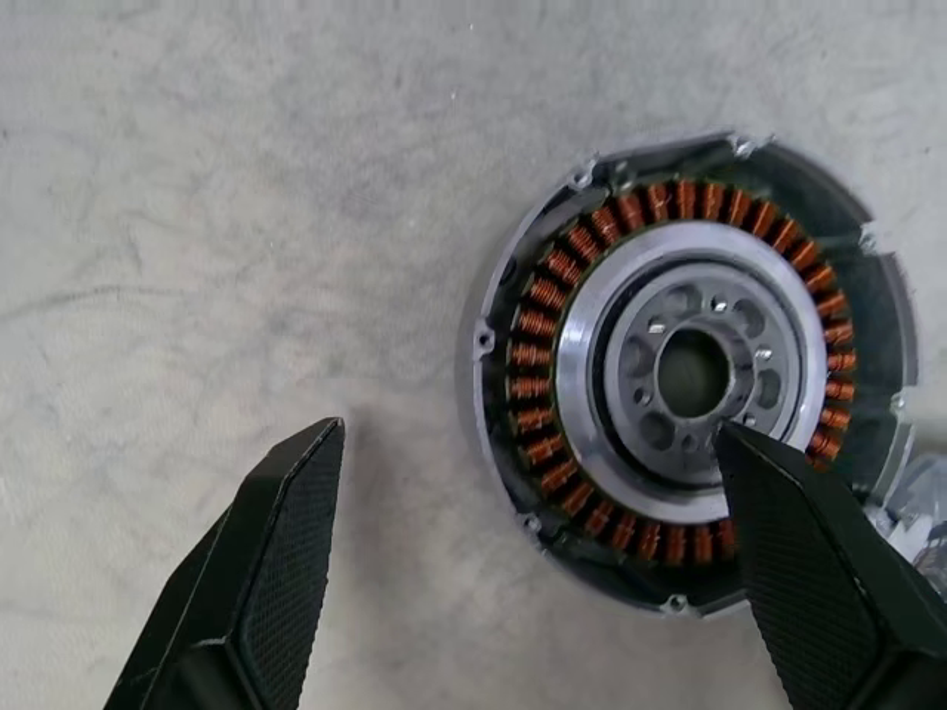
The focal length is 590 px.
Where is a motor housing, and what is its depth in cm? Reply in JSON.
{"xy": [694, 372], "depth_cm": 11.6}
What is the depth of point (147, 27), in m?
0.116
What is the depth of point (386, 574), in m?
0.120
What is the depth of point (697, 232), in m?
0.111
